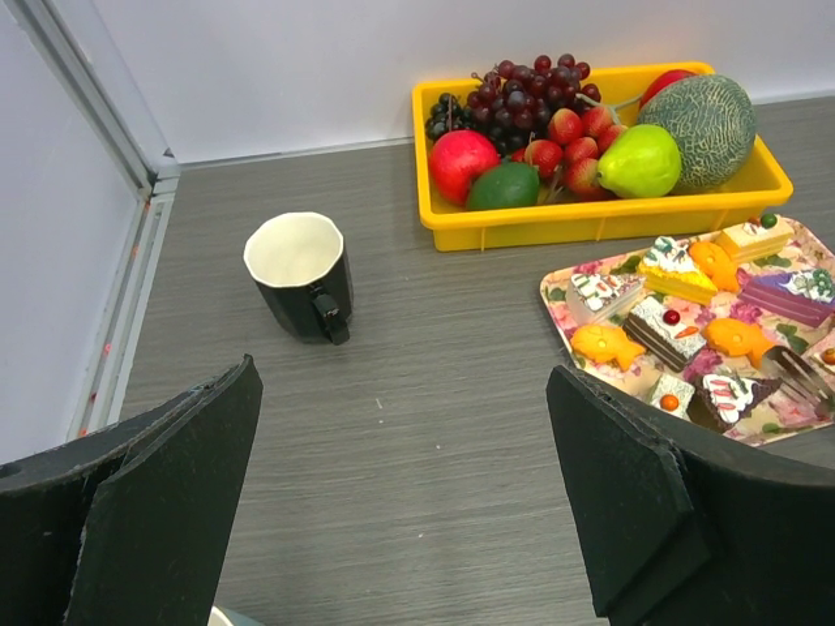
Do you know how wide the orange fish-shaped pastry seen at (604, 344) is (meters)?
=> ~0.054 meters.
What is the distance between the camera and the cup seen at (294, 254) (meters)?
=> ~0.457 meters.
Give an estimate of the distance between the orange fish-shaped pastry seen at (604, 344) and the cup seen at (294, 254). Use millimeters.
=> ~290 millimeters.
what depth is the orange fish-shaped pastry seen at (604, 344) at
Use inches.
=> ~18.1 inches.
